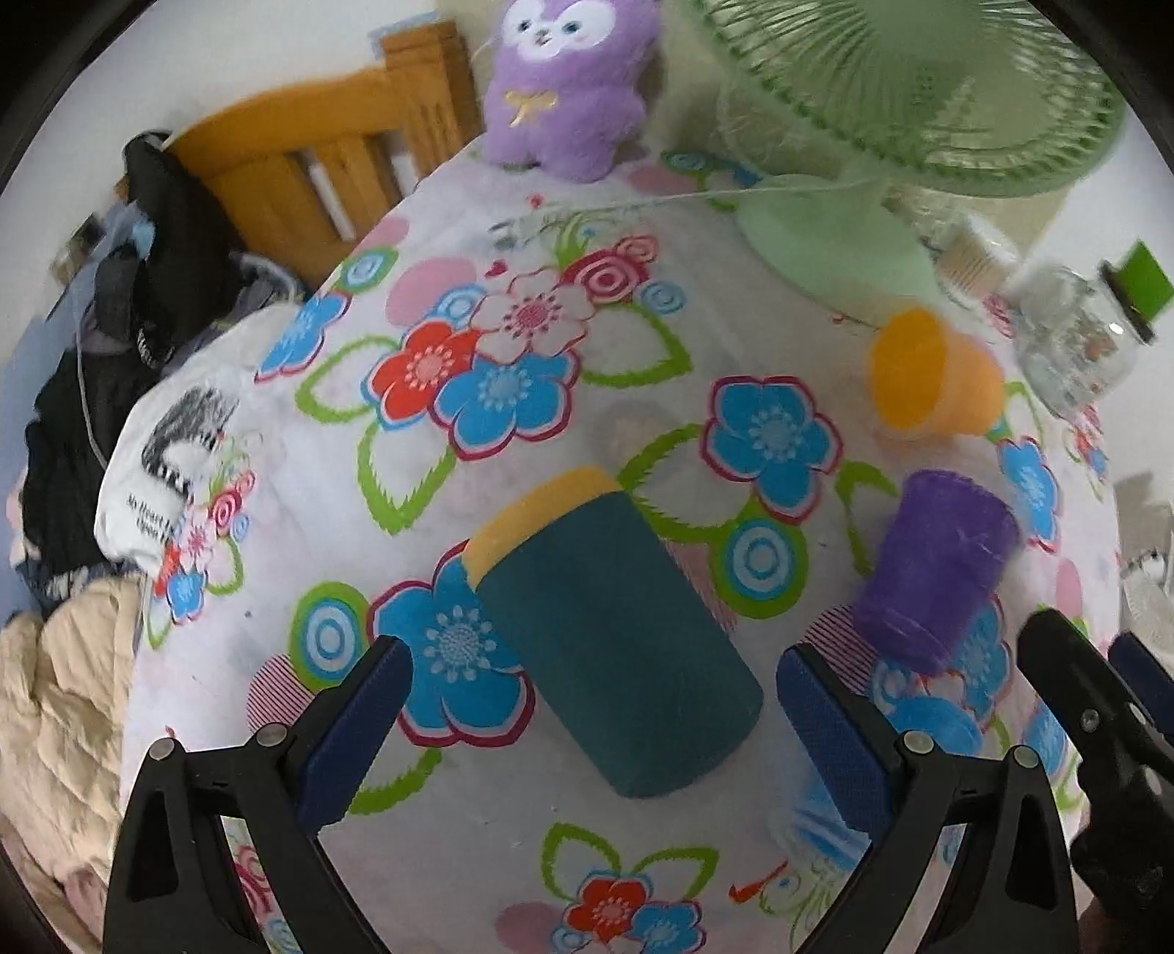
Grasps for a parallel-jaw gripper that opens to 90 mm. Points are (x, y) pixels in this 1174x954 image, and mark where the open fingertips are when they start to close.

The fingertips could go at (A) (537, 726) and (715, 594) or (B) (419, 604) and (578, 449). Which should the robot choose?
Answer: A

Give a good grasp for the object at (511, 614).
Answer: [[517, 710], [709, 575]]

